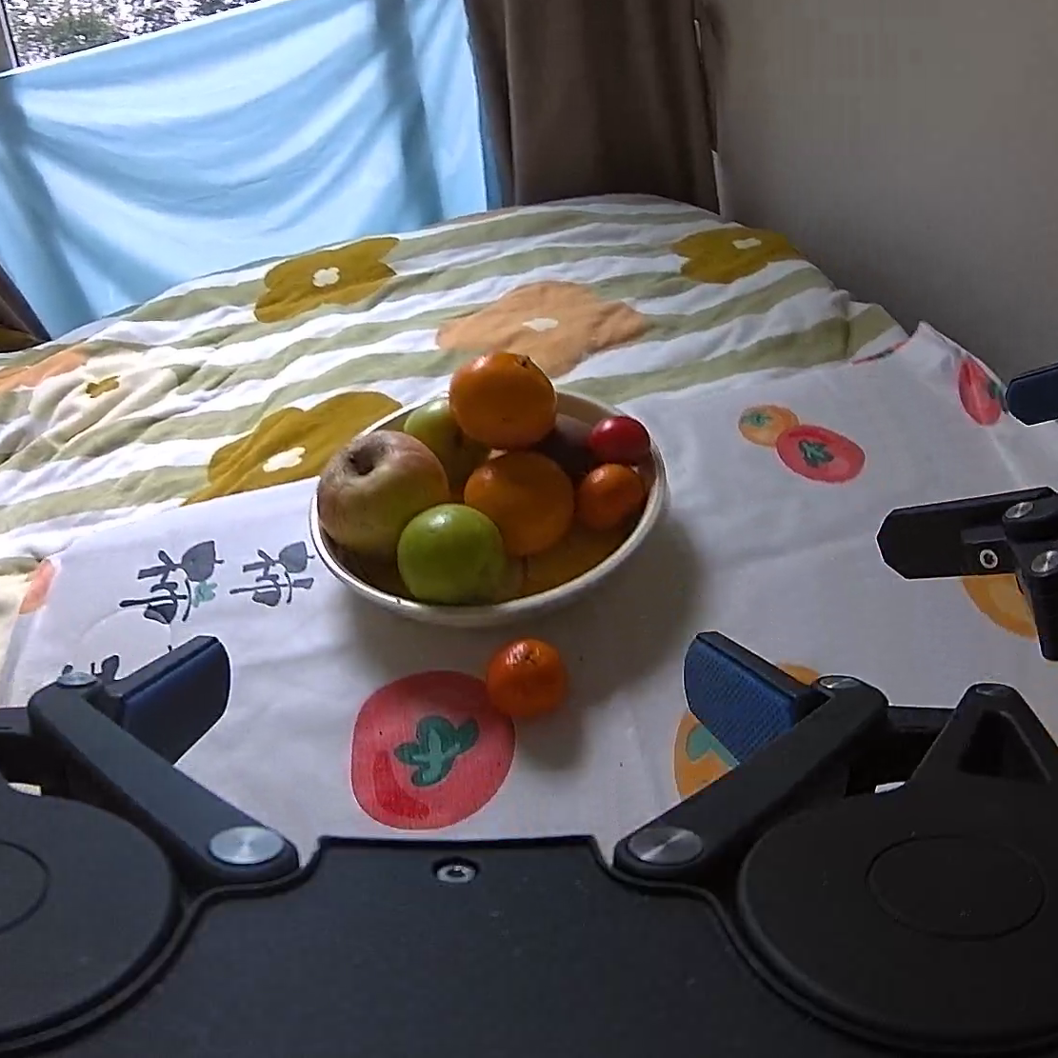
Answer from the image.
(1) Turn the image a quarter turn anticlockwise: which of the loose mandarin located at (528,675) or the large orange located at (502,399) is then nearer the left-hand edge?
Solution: the large orange
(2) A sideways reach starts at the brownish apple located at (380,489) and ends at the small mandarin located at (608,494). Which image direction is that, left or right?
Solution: right
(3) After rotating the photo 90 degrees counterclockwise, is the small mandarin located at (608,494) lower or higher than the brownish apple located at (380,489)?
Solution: higher
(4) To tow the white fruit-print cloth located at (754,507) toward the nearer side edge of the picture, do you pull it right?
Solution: yes
